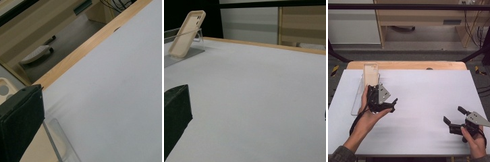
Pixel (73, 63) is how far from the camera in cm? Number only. 44.3
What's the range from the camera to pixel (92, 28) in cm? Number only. 190.2
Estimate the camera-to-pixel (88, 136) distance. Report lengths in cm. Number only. 24.7
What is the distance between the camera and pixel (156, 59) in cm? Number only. 28.2
